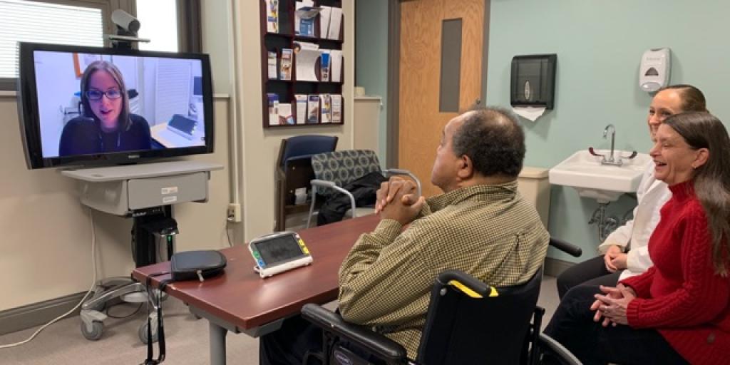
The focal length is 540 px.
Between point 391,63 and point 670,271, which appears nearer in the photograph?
point 670,271

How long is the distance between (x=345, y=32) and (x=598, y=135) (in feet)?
6.42

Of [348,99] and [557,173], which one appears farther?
[348,99]

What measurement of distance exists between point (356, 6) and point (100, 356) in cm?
342

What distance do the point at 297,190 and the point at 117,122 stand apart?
134 centimetres

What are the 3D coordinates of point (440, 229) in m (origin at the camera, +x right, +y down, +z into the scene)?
(0.17, 0.10, 1.20)

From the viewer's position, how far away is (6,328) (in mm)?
2721

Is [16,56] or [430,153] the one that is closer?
[16,56]

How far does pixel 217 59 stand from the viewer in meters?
3.61

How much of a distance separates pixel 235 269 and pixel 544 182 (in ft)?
8.24

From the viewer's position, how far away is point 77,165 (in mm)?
2668

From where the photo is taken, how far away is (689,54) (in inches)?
122

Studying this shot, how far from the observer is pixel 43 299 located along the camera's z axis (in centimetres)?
286

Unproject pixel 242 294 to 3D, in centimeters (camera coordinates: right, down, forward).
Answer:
(-32, 29, 142)

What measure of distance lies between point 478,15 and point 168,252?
8.80ft

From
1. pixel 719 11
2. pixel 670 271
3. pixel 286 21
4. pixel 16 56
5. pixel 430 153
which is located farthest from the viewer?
pixel 430 153

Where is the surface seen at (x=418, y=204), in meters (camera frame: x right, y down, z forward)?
(0.14, 0.05, 1.38)

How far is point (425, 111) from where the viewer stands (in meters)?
4.45

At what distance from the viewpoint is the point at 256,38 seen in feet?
11.7

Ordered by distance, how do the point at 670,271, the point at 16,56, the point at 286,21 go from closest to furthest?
the point at 670,271, the point at 16,56, the point at 286,21

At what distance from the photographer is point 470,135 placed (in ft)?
4.35

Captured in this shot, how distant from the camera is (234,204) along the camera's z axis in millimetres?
3629

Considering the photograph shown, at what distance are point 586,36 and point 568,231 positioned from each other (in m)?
1.27
